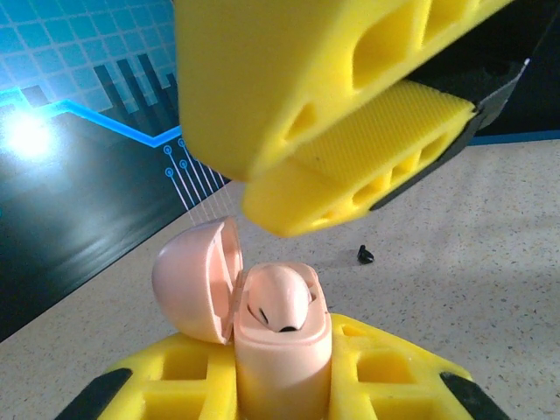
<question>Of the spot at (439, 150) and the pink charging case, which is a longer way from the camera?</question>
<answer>The spot at (439, 150)</answer>
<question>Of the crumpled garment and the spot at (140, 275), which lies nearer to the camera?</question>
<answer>Not in this picture</answer>
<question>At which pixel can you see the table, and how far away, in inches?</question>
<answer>(490, 263), 12.3 inches</answer>
